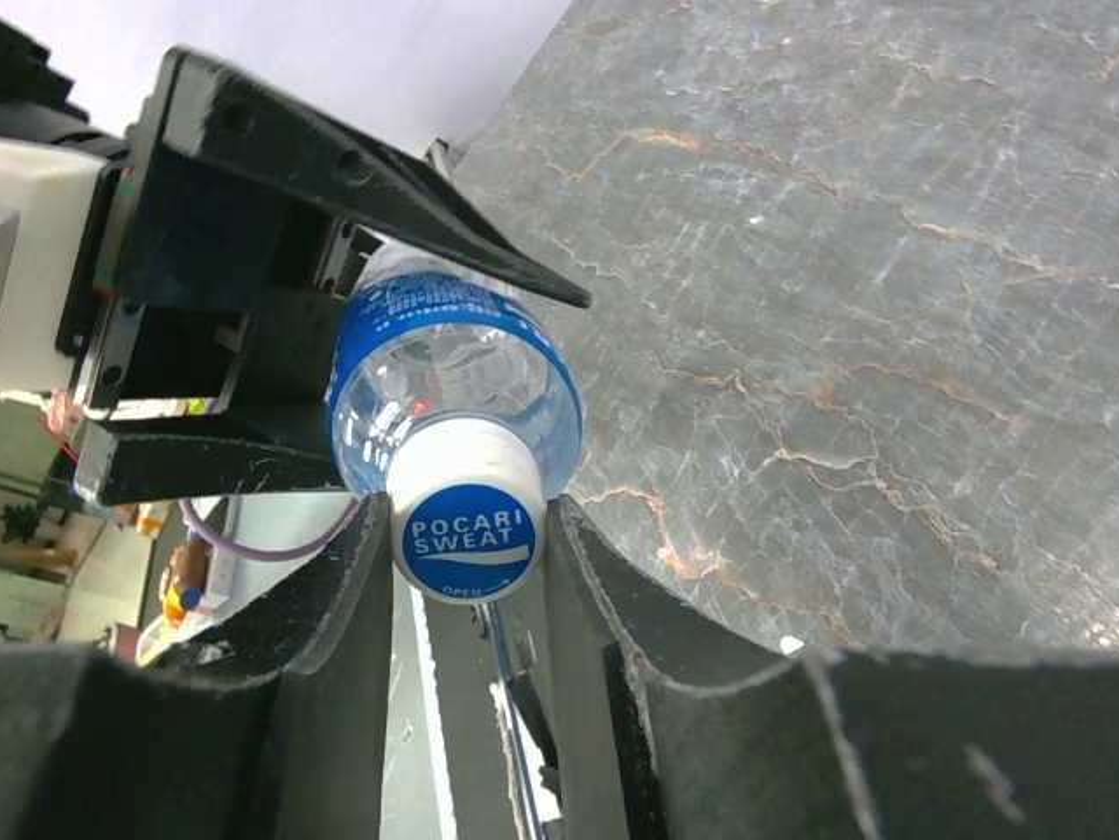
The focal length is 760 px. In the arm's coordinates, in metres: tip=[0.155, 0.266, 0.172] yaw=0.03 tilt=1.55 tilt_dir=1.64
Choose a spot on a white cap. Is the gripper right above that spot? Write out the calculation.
White cap: pixel (460, 473)
Going straight down, the gripper lands at: (472, 507)
Offset right in the picture ~ 0.010 m
Offset up in the picture ~ -0.001 m
Picture right, in the arm's axes = (cos(yaw), sin(yaw)) = (cos(0.03), sin(0.03)) = (1.000, 0.030)
Picture up, in the arm's axes = (-sin(yaw), cos(yaw)) = (-0.030, 1.000)
Move = offset right * picture right + offset up * picture up = 0.010 * (1.000, 0.030) + (-0.001) * (-0.030, 1.000) = (0.010, -0.001) m
Goal = tip + move = (0.155, 0.266) + (0.010, -0.001) = (0.165, 0.265) m
Distance to move = sqrt(0.010**2 + (-0.001)**2) = 0.010 m
Lined up (within 0.02 m)? 0.010 < 0.02, so yes
